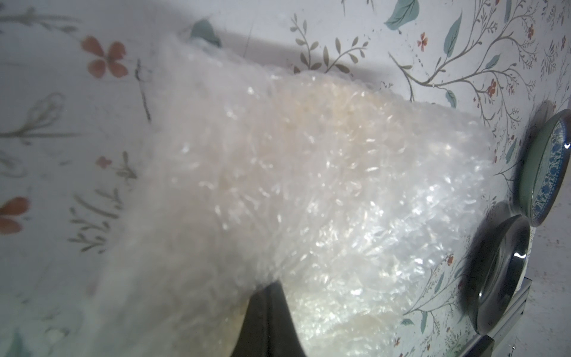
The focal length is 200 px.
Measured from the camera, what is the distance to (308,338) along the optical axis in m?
0.106

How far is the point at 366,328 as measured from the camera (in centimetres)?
11.8

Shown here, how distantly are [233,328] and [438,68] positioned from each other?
0.197 meters

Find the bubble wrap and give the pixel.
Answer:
(308, 186)

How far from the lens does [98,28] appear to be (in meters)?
0.064

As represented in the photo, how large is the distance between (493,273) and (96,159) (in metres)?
0.393

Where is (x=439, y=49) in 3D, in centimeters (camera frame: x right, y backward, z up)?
(11.5, -13.8, 8.3)

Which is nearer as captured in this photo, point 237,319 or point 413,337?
point 237,319

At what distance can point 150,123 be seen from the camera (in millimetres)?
74

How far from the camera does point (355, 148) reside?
0.108 metres

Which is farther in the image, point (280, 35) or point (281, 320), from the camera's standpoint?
point (280, 35)

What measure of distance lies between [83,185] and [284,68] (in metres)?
0.089

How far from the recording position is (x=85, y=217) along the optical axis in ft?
0.231

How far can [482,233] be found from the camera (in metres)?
0.245

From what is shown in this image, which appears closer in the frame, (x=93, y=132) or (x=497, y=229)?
(x=93, y=132)

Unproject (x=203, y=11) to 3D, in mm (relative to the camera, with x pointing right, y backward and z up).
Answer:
(-27, -76, 59)

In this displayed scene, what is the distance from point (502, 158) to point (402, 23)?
8.28 inches
